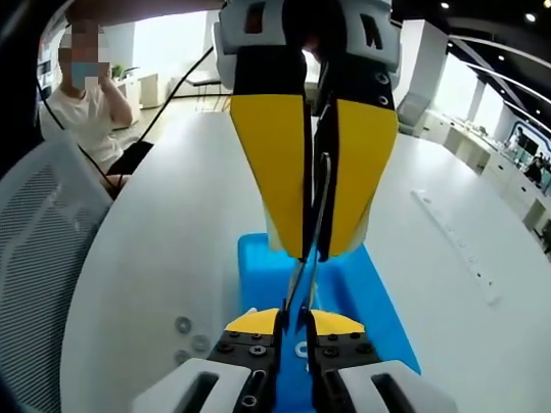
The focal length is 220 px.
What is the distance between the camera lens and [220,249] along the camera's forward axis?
0.24 meters

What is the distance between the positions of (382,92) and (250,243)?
0.537 ft

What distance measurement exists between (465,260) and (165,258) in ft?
1.49

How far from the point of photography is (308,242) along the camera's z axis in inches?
2.41

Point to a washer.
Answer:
(302, 350)

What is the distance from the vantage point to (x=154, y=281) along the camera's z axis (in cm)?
19.9

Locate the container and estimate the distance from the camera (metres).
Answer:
(348, 302), 0.199 metres

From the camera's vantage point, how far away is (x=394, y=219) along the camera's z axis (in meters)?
0.32

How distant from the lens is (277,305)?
196 millimetres

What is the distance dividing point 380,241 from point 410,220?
0.10 meters

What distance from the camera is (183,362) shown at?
0.459ft

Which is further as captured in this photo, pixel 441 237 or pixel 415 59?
pixel 415 59

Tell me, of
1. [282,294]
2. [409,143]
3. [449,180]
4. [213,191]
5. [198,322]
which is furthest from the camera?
[409,143]

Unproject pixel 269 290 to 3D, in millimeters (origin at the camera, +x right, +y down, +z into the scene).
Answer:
(-7, 85, 207)

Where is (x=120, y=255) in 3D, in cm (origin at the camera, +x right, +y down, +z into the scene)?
(-19.7, 5.8, 21.5)

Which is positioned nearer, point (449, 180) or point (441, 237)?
point (441, 237)

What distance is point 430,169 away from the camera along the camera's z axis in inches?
20.96

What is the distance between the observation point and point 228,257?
0.24 meters

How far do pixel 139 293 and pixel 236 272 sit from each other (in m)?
0.11
